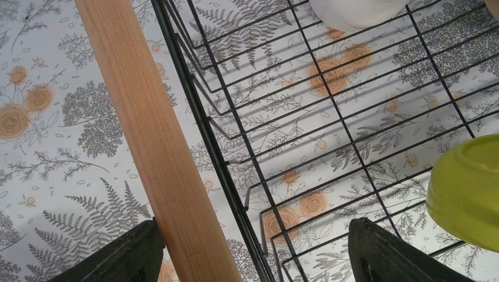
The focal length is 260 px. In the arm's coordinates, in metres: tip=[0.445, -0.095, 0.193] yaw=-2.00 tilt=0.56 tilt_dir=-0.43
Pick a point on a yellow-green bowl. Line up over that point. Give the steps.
Yellow-green bowl: at (463, 188)
Where the gripper would land: (255, 193)
Gap right in the picture: about 0.156 m
Gap up in the picture: about 0.009 m
Picture right, in the arm's axes = (cos(yaw), sin(yaw)) = (cos(-2.00), sin(-2.00)) = (-0.416, -0.909)
Picture up, in the arm's axes = (-sin(yaw), cos(yaw)) = (0.909, -0.416)
Move = gap right * picture right + gap up * picture up = 0.156 * (-0.416, -0.909) + 0.009 * (0.909, -0.416) = (-0.057, -0.146) m
Goal = tip + move = (0.445, -0.095) + (-0.057, -0.146) = (0.388, -0.241) m
Length of the move = sqrt((-0.057)^2 + (-0.146)^2) = 0.157 m
Lined up before moving (within 0.02 m)? 0.157 >= 0.02, so no
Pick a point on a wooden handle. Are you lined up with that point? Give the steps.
Wooden handle: at (180, 205)
Where the gripper would land: (255, 193)
Gap right in the picture: about -0.023 m
Gap up in the picture: about 0.012 m, after correcting for the viewing angle (in raw pixels, the point is below the landing spot)
Picture right, in the arm's axes = (cos(yaw), sin(yaw)) = (cos(-2.00), sin(-2.00)) = (-0.416, -0.909)
Picture up, in the arm's axes = (-sin(yaw), cos(yaw)) = (0.909, -0.416)
Move = gap right * picture right + gap up * picture up = -0.023 * (-0.416, -0.909) + 0.012 * (0.909, -0.416) = (0.020, 0.016) m
Goal = tip + move = (0.445, -0.095) + (0.020, 0.016) = (0.465, -0.079) m
Length of the move = sqrt(0.020^2 + 0.016^2) = 0.026 m
Lined up (within 0.02 m)? 0.026 >= 0.02, so no
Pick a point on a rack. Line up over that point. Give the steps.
Rack: at (274, 81)
Where the gripper would land: (255, 193)
Gap right in the picture: about 0.023 m
Gap up in the picture: about 0.124 m
Picture right, in the arm's axes = (cos(yaw), sin(yaw)) = (cos(-2.00), sin(-2.00)) = (-0.416, -0.909)
Picture up, in the arm's axes = (-sin(yaw), cos(yaw)) = (0.909, -0.416)
Move = gap right * picture right + gap up * picture up = 0.023 * (-0.416, -0.909) + 0.124 * (0.909, -0.416) = (0.103, -0.072) m
Goal = tip + move = (0.445, -0.095) + (0.103, -0.072) = (0.548, -0.167) m
Length of the move = sqrt(0.103^2 + (-0.072)^2) = 0.126 m
Lined up before moving (within 0.02 m)? 0.126 >= 0.02, so no
